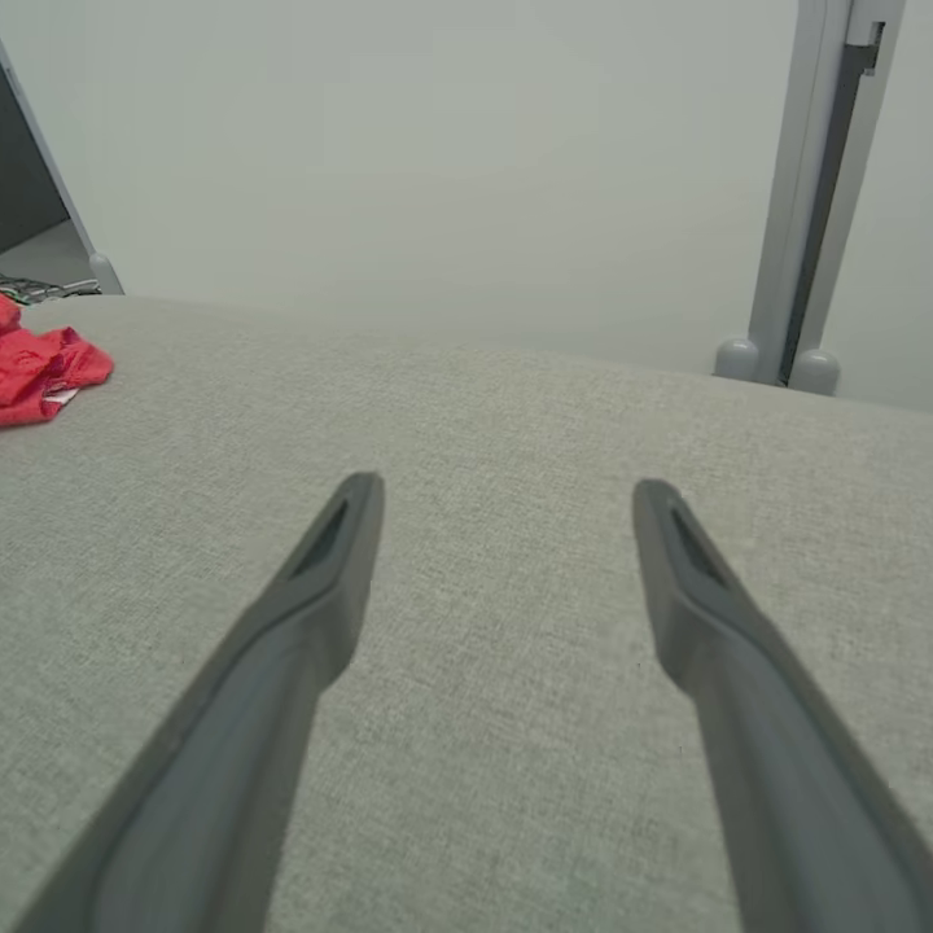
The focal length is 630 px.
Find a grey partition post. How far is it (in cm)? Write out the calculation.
Position in the image: (801, 196)
Edges: (774, 179), (856, 198)
Size in the image = √((856 − 774)² + (198 − 179)²) = 84 px
Real size ≈ 6.5 cm
Distance from the camera = focal length × real size / size in the image = 630 × 6.5 / 84 = 48.8 cm
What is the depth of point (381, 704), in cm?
19.3
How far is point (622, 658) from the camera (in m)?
0.20
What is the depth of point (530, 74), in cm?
54.5
